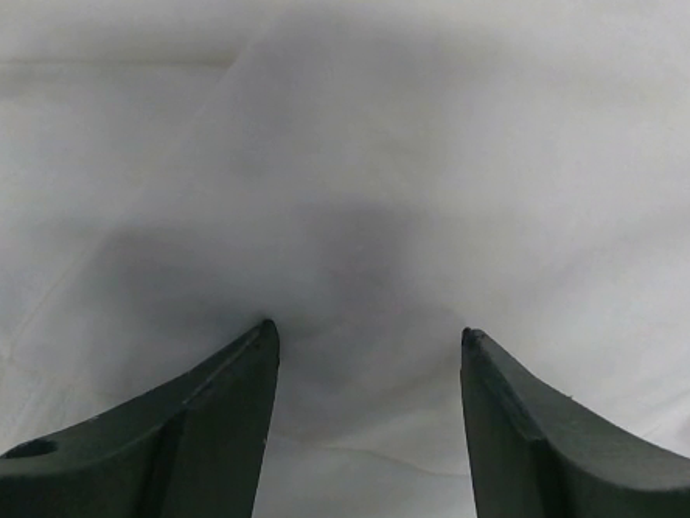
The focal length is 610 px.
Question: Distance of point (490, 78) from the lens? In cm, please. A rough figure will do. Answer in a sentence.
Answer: I'd estimate 15 cm.

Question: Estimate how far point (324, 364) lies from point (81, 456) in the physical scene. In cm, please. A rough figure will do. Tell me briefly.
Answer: Around 9 cm.

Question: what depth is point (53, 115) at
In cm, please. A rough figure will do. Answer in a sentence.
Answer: Point (53, 115) sits about 12 cm away.

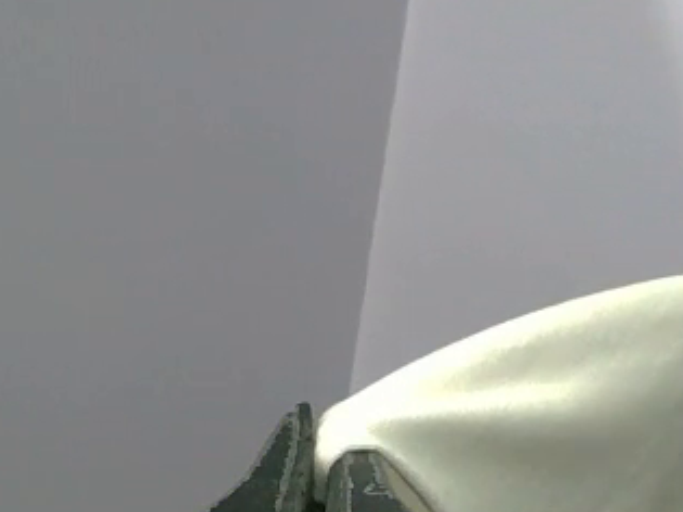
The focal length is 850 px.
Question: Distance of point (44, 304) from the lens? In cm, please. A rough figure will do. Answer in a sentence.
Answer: I'd estimate 78 cm.

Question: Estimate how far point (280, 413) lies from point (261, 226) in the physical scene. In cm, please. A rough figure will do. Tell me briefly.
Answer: Around 24 cm.

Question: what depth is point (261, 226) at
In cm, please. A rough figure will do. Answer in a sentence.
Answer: Point (261, 226) sits about 96 cm away.

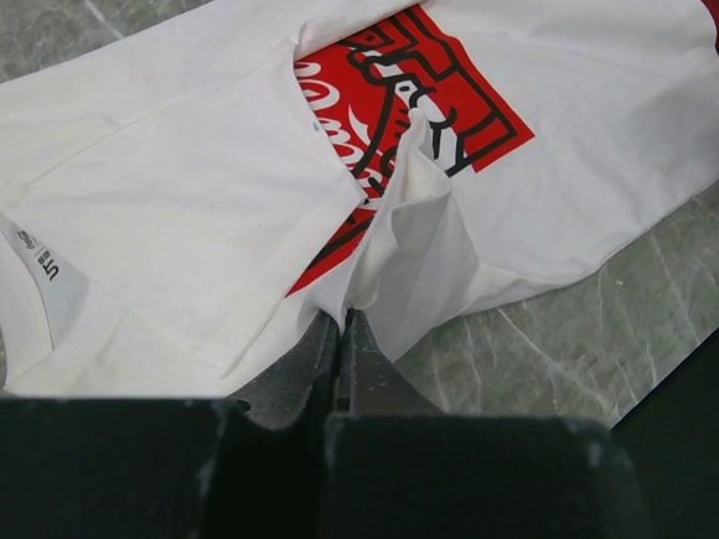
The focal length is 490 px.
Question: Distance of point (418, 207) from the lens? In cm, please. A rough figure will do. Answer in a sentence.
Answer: I'd estimate 17 cm.

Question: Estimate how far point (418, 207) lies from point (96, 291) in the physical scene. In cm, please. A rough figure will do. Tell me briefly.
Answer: Around 27 cm.

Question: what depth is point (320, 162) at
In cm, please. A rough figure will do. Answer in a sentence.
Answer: Point (320, 162) sits about 38 cm away.

